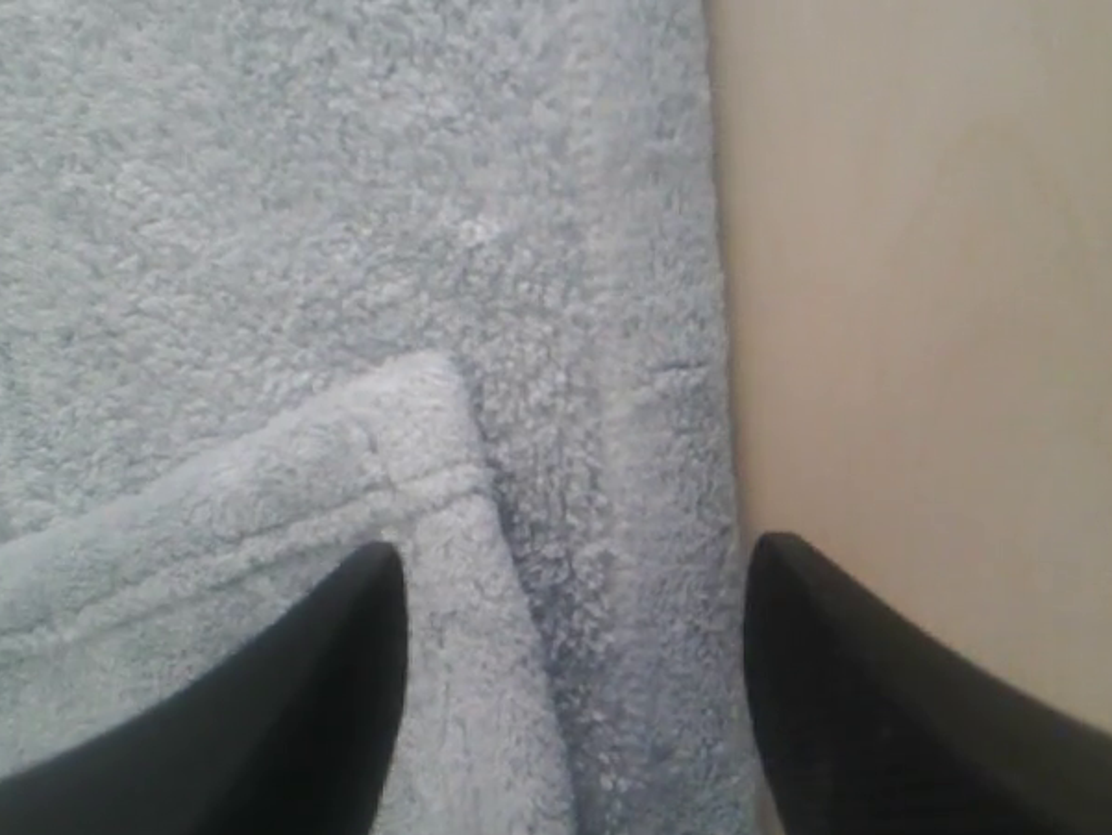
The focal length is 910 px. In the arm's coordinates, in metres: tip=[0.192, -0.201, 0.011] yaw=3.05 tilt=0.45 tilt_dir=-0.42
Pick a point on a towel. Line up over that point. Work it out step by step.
Towel: at (117, 602)
Going straight down, the gripper lands at: (642, 588)
Error right in the picture ≈ -0.096 m
Error up in the picture ≈ -0.014 m
Picture right, in the arm's axes = (cos(yaw), sin(yaw)) = (cos(3.05), sin(3.05)) = (-0.996, 0.091)
Picture up, in the arm's axes = (-sin(yaw), cos(yaw)) = (-0.091, -0.996)
Move = error right · picture right + error up · picture up = -0.096 · (-0.996, 0.091) + (-0.014) · (-0.091, -0.996) = (0.097, 0.005) m
New position = tip + move = (0.192, -0.201) + (0.097, 0.005) = (0.289, -0.196) m
Distance to move = √(0.097² + 0.005²) = 0.097 m
Lined up before the move (within 0.02 m)? 0.097 ≥ 0.02, so no
